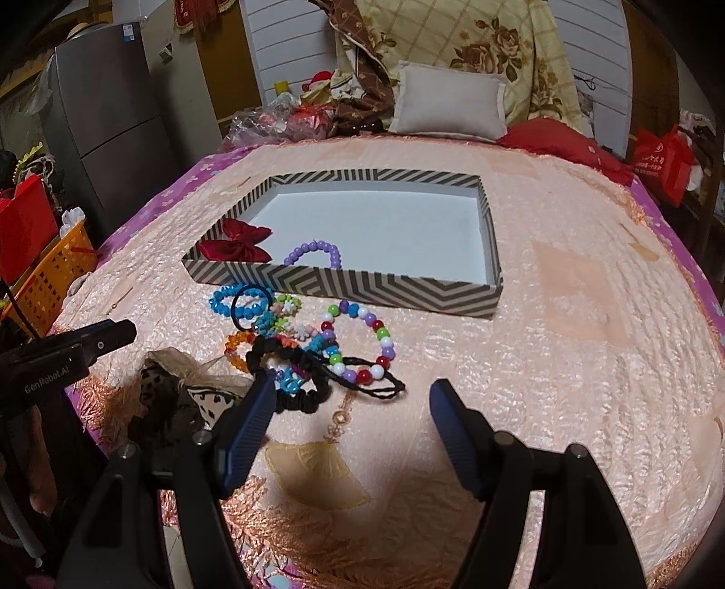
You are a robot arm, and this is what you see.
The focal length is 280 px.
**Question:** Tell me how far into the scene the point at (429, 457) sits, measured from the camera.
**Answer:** about 14.7 cm

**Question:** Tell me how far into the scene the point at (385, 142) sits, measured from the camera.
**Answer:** about 59.4 cm

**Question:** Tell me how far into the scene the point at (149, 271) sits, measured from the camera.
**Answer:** about 35.6 cm

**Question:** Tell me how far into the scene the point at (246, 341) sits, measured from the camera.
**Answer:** about 22.9 cm

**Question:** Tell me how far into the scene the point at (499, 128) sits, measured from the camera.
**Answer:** about 68.0 cm

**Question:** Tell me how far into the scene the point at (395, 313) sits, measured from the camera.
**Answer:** about 22.7 cm

